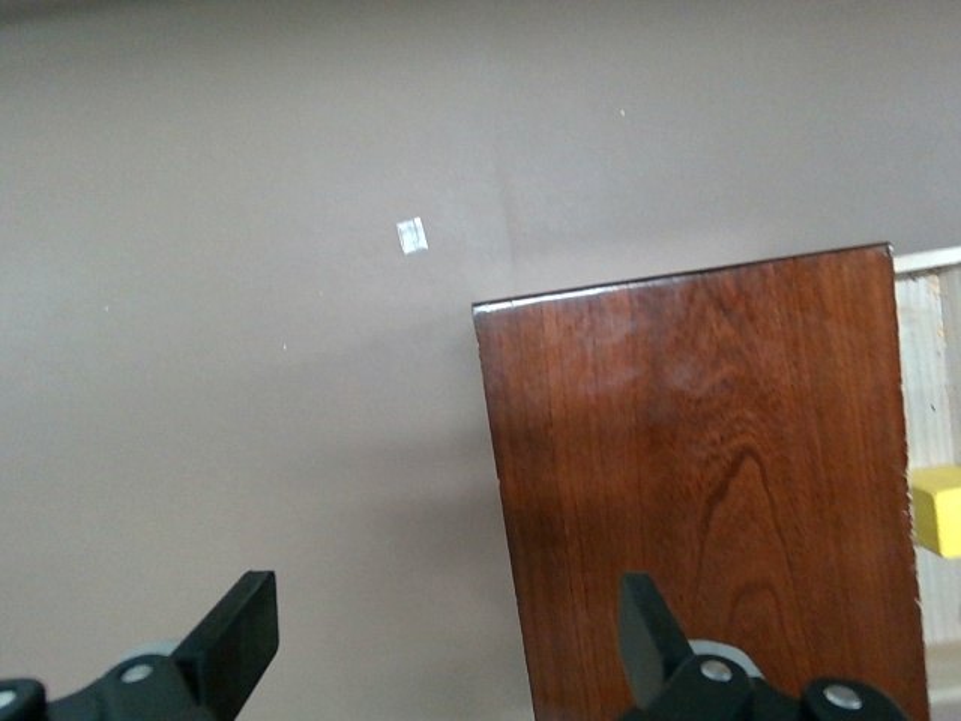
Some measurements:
1. The yellow block: left or right of the hand?
Right.
2. Going 52 cm along the direction the fingers point: short of the yellow block still?
No.
